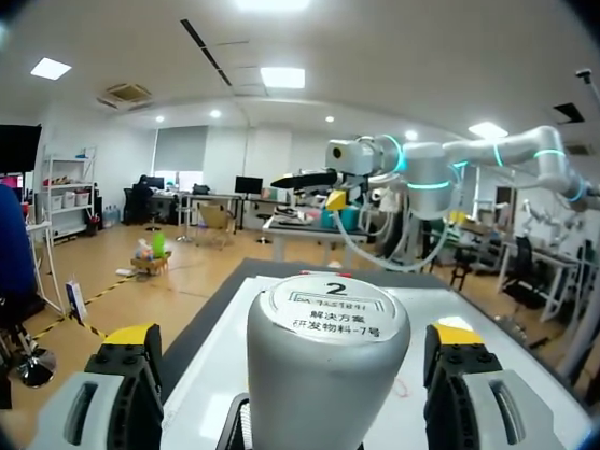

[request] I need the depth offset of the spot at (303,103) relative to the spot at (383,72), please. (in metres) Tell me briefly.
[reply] 1.30 m behind.
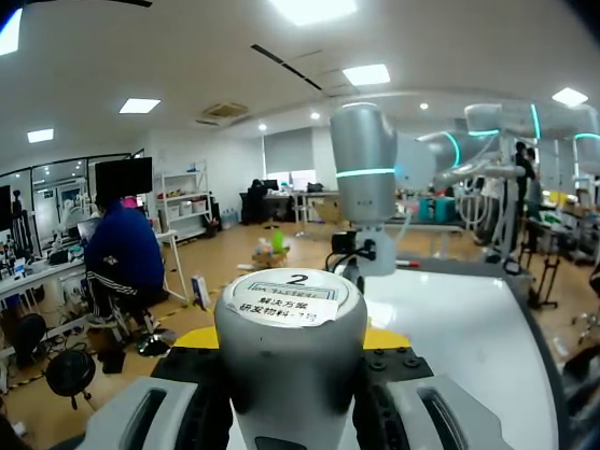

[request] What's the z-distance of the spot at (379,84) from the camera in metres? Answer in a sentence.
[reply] It's about 3.06 m away.
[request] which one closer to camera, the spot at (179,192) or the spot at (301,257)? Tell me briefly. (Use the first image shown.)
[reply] Should be the spot at (301,257).
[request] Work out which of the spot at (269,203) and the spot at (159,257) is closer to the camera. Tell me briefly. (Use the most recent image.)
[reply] Should be the spot at (159,257).
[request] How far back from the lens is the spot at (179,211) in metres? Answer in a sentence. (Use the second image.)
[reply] I'd estimate 4.24 m.
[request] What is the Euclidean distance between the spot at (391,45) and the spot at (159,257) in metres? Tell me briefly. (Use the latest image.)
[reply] Approximately 3.12 m.
